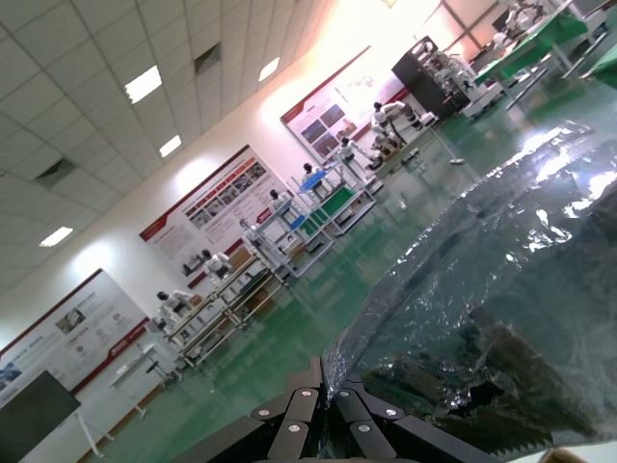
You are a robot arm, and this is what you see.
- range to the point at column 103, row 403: 6.97 m.
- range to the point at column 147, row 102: 5.63 m.
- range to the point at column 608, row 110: 3.38 m.
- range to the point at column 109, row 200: 7.41 m.
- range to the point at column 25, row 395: 6.45 m.
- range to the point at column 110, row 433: 6.93 m.
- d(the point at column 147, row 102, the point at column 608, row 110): 5.65 m.
